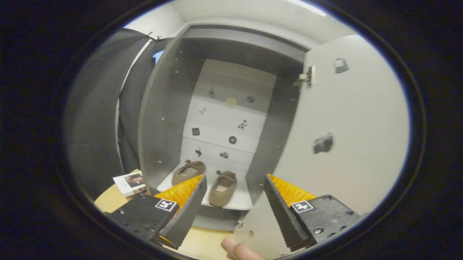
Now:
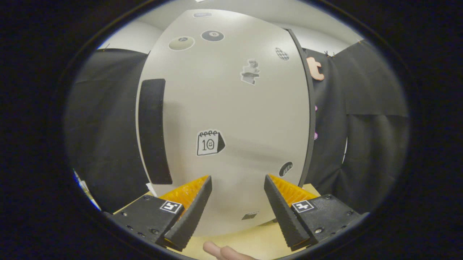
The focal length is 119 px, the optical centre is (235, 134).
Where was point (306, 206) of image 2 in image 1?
on the gripper
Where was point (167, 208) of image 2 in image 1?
on the gripper
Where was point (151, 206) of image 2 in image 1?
on the gripper
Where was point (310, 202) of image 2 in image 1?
on the gripper
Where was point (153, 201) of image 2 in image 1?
on the gripper
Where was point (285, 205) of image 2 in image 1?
on the gripper
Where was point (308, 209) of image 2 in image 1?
on the gripper
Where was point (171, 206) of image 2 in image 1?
on the gripper
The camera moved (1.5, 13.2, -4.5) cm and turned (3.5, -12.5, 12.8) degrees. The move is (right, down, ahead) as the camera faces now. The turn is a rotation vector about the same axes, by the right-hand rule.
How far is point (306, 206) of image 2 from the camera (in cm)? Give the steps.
Same point in image 1: it moves with the camera, so can't triangulate
Depth ~ 6.3 cm
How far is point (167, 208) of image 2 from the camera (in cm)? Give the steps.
Same point in image 1: it moves with the camera, so can't triangulate
Depth ~ 6.2 cm
